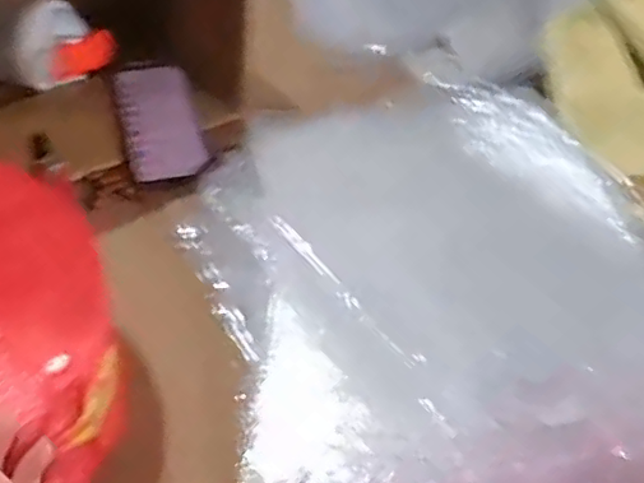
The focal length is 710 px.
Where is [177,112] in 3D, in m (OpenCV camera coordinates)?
(-0.151, -0.135, 0.742)

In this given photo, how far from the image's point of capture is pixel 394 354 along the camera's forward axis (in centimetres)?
54.2

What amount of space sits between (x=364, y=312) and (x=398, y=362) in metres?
0.052

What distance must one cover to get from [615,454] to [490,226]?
198mm

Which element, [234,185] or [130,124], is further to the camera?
[130,124]

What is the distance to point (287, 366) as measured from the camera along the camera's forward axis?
53.9 centimetres

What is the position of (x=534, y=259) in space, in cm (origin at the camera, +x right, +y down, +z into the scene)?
(17.4, 1.5, 59.7)

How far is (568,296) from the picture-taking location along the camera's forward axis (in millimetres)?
585

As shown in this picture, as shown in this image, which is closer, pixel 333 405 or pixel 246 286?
pixel 333 405

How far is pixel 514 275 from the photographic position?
0.582 metres

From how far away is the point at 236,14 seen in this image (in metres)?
0.722

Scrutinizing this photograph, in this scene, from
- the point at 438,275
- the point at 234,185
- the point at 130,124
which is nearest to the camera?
the point at 438,275

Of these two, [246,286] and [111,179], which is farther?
[111,179]

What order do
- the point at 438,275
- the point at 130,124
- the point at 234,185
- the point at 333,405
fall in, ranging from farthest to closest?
the point at 130,124, the point at 234,185, the point at 438,275, the point at 333,405

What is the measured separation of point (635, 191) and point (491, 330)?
0.794ft

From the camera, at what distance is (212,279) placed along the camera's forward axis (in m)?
0.610

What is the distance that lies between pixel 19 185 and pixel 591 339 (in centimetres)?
44.4

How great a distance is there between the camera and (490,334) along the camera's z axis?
1.817 feet

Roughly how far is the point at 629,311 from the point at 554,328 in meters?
0.067

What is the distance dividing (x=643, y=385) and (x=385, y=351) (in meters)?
0.196

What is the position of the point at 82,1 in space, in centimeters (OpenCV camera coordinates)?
(-29.0, -28.9, 85.1)

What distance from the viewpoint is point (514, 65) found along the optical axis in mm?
769

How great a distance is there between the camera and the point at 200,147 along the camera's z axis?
2.383 ft
